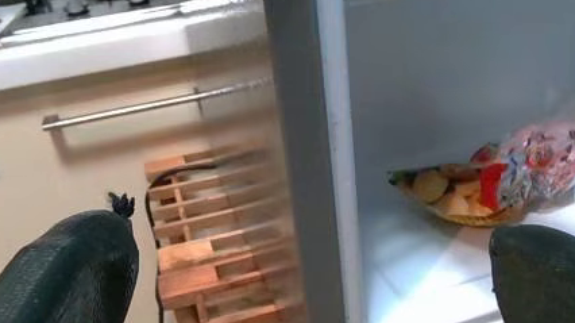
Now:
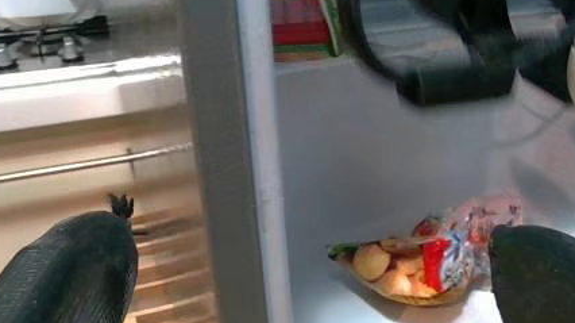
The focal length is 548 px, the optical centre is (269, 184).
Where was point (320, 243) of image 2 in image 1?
[383, 168]
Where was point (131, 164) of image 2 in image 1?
[198, 103]
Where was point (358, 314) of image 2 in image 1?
[417, 232]
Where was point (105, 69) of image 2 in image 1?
[170, 11]
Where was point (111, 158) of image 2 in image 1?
[179, 98]
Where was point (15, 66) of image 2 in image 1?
[86, 12]
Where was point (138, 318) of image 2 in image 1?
[212, 241]
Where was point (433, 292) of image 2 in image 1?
[490, 212]
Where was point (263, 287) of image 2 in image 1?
[334, 202]
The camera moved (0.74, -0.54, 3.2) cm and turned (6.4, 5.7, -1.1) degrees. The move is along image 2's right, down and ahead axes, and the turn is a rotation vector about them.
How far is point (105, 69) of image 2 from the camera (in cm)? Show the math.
In image 1: (170, 11)
Lens distortion: small
Without the rotation = (170, 11) rotated by (-6.4, -5.7, 1.1) degrees = (119, 71)
Disparity in x = 119 − 105 = 14 px
Pixels from centre = 119 − 269 = -150 px
Depth = (focal length × move right − pixels from centre × move ahead) / disparity = (548 × 0.74 − (-150) × 3.2) / 14 = (405.52 − (-480)) / 14 = 885.52 / 14 = 63.3 cm
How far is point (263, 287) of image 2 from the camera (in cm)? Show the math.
In image 1: (334, 202)
Lens distortion: small
Without the rotation = (334, 202) rotated by (-6.4, -5.7, 1.1) degrees = (279, 264)
Disparity in y = 264 − 287 = -23 px
Pixels from centre = 264 − 184 = 80 px
Depth = (focal length × move down − pixels from centre × move ahead) / disparity = (548 × (-0.54) − 80 × 3.2) / (-23) = (-295.92 − 256) / (-23) = -551.92 / (-23) = 24.0 cm
